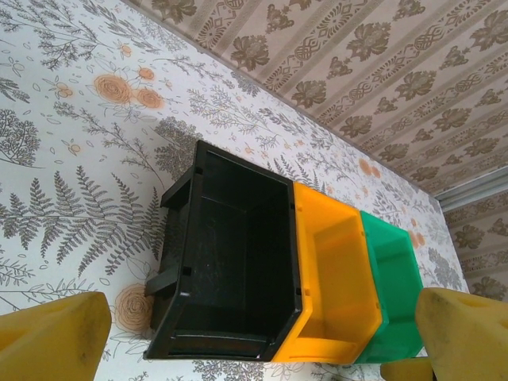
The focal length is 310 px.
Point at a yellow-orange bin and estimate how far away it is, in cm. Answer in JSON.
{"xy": [339, 319], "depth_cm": 37.3}
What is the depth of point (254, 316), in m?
0.313
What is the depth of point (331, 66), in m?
0.542
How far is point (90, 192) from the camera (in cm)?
28.4
